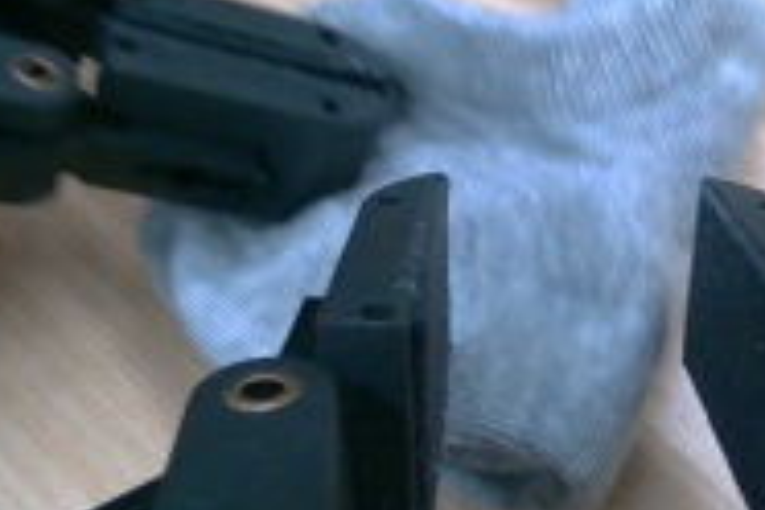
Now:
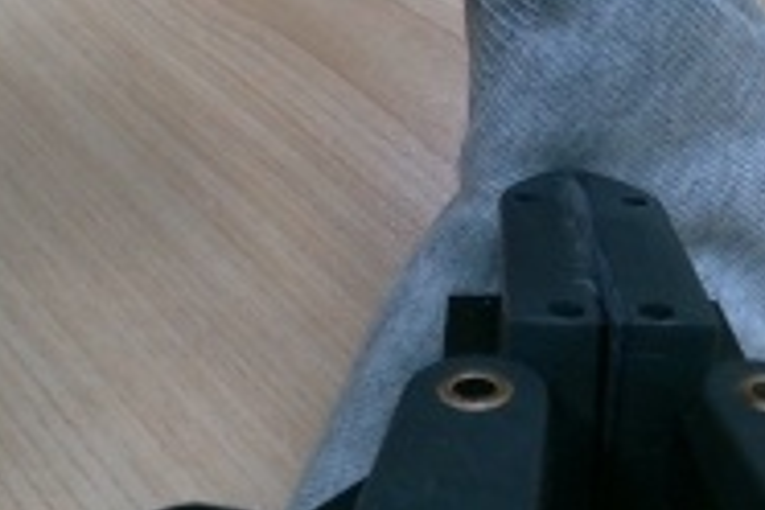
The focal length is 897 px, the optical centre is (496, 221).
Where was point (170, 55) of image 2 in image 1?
hidden
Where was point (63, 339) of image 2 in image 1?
out of view
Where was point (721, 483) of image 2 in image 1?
on the gripper
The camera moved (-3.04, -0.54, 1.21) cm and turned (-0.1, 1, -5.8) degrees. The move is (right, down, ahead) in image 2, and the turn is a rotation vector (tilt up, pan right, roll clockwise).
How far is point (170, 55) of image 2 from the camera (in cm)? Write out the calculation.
In image 1: hidden, so can't triangulate
Depth ≈ 16.5 cm
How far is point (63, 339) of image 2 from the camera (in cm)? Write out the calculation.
In image 1: out of view, so can't triangulate
Depth ≈ 13.3 cm
